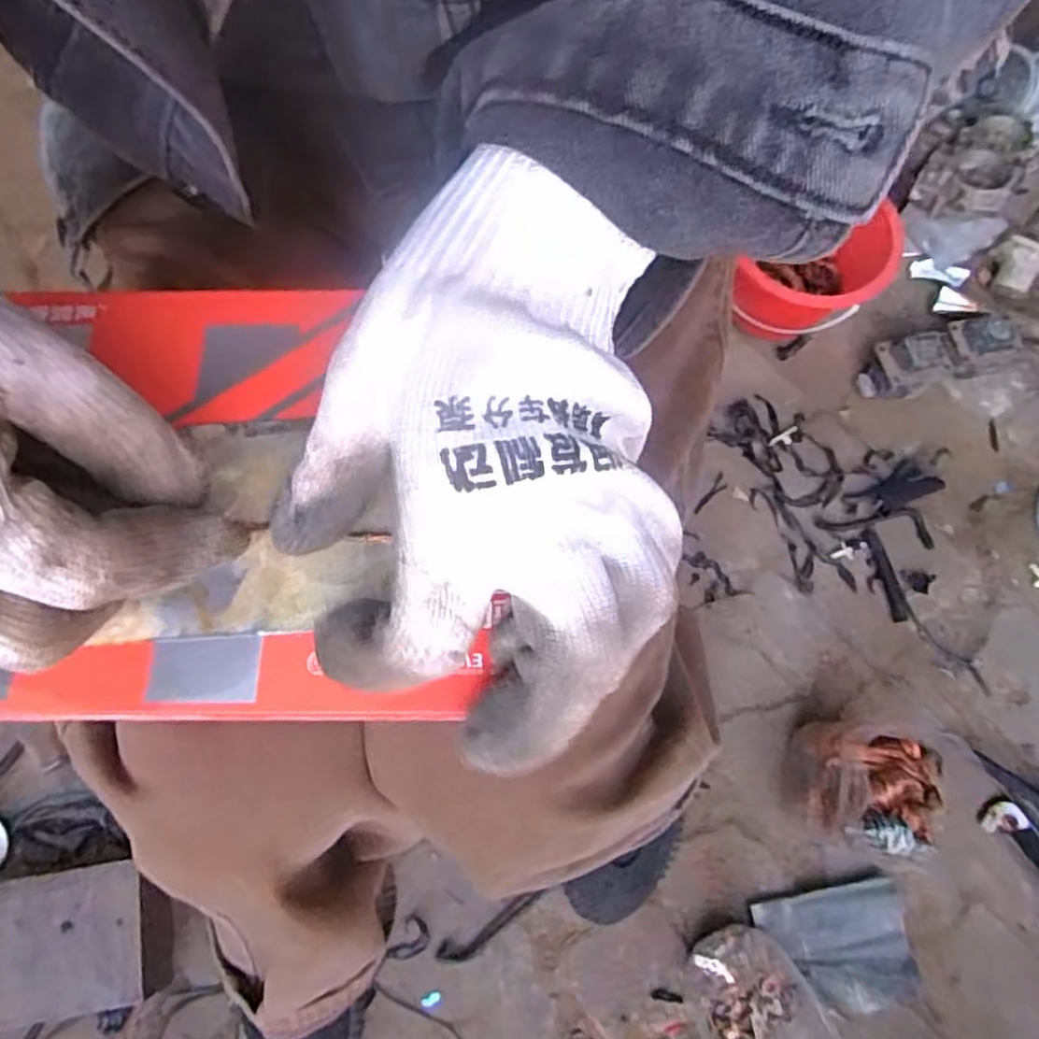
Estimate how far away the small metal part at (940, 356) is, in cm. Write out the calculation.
Edge pixels: (855, 381), (1021, 335)
Actual span ≈ 19.3 cm
Span in pixels = √((1021 - 855)² + (381 - 335)²) = 172 px
Focal length ≈ 730 px
Depth = focal length · actual span / span in pixels = 730 · 19.3 / 172 = 81.9 cm
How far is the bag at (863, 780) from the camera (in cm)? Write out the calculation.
Edge pixels: (784, 788), (941, 789)
Actual span ≈ 13.9 cm
Span in pixels = √((941 - 784)² + (789 - 788)²) = 157 px
Depth = focal length · actual span / span in pixels = 730 · 13.9 / 157 = 64.6 cm
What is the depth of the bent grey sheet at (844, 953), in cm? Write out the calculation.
Edge pixels: (753, 925), (900, 896)
Actual span ≈ 13.6 cm
Span in pixels = √((900 - 753)² + (925 - 896)²) = 150 px
Depth = focal length · actual span / span in pixels = 730 · 13.6 / 150 = 66.2 cm
